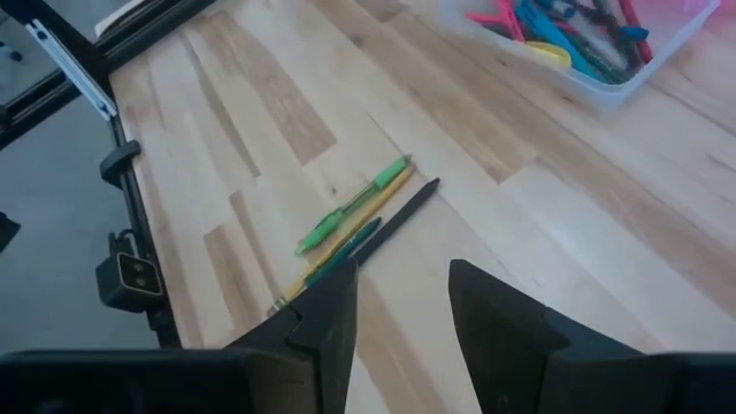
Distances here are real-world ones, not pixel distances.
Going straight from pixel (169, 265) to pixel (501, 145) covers 357 millimeters.
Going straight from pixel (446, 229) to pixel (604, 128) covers 161 millimeters.
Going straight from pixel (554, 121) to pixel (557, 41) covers 76 millimeters.
